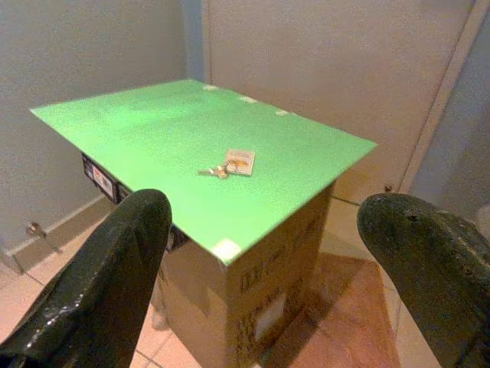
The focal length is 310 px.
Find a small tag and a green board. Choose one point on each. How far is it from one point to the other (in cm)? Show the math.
Small tag: at (239, 159), depth ≈ 53.7 cm
Green board: at (154, 134), depth ≈ 60.1 cm
Offset in the image plane ≈ 17.3 cm
Depth offset = 60.1 - 53.7 = 6.4 cm
Distance = sqrt(offset in the image plane^2 + depth offset^2) = sqrt(17.3^2 + 6.4^2) = 18.4 cm
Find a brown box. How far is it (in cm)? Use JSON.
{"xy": [228, 312], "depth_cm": 52.3}
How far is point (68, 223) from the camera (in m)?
1.113
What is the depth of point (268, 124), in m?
0.683
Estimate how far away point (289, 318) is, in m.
0.821
